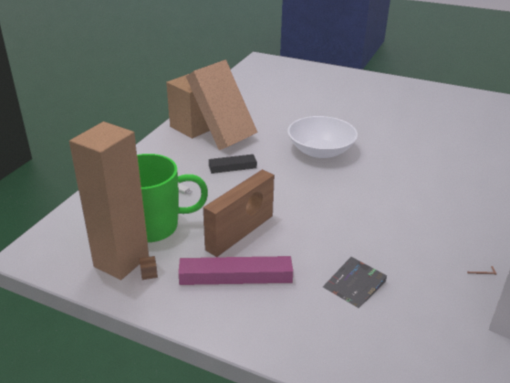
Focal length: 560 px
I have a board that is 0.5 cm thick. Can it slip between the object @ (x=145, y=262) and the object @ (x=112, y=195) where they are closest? yes
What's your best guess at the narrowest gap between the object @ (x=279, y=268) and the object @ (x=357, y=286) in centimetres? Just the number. 3.6
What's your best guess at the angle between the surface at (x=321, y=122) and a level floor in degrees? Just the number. 61
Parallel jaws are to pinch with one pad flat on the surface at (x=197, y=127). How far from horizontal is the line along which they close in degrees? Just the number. 0
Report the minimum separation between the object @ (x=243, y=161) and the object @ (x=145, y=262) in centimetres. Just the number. 22.9
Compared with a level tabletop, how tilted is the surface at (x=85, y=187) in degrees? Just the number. 90
